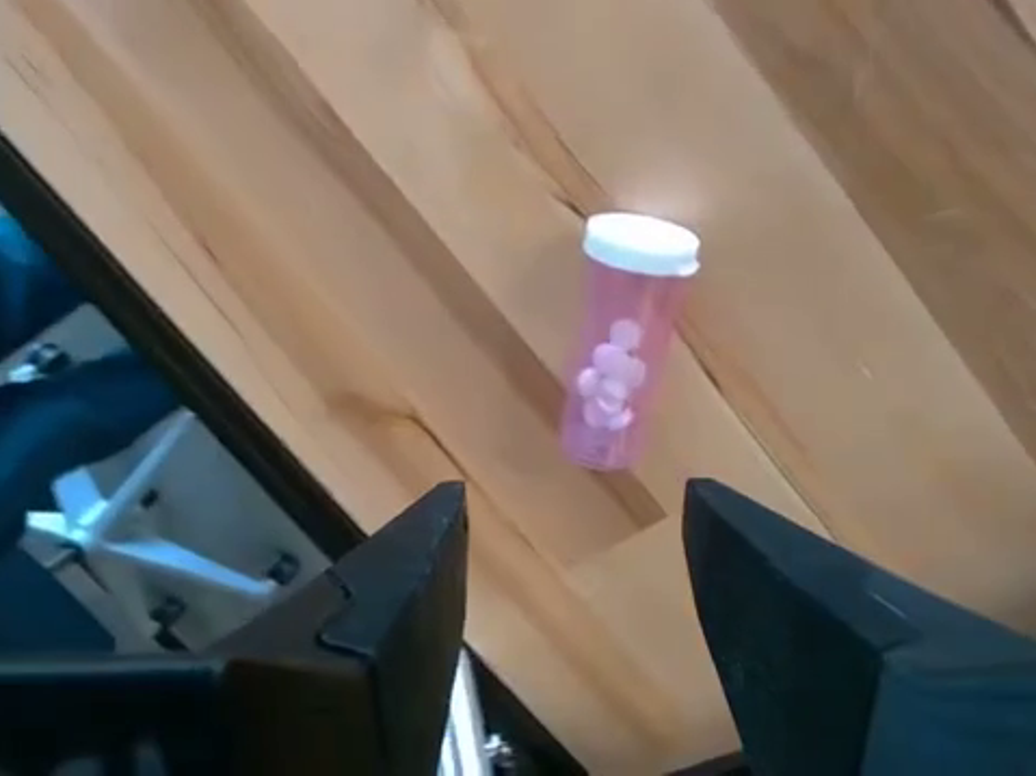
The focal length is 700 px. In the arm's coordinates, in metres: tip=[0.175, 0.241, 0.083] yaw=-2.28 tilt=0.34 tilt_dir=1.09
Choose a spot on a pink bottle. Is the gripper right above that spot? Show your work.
Pink bottle: pixel (619, 368)
Where the gripper would land: (672, 323)
Error right in the picture ≈ -0.013 m
Error up in the picture ≈ -0.014 m
Picture right, in the arm's axes = (cos(yaw), sin(yaw)) = (cos(-2.28), sin(-2.28)) = (-0.651, -0.759)
Picture up, in the arm's axes = (-sin(yaw), cos(yaw)) = (0.759, -0.651)
Move = error right × picture right + error up × picture up = -0.013 × (-0.651, -0.759) + (-0.014) × (0.759, -0.651) = (-0.002, 0.019) m
Goal = tip + move = (0.175, 0.241) + (-0.002, 0.019) = (0.173, 0.260) m
Length of the move = √((-0.002)² + 0.019²) = 0.019 m
Lined up (within 0.02 m)? 0.019 < 0.02, so yes
